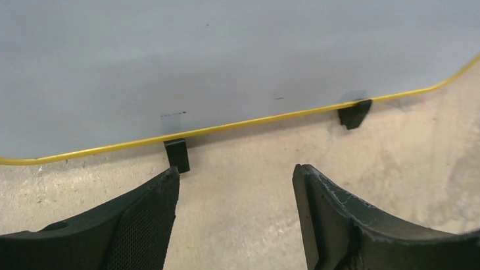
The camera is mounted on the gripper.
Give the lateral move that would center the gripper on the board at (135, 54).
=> 5 cm to the left
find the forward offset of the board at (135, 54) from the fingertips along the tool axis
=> ~3 cm
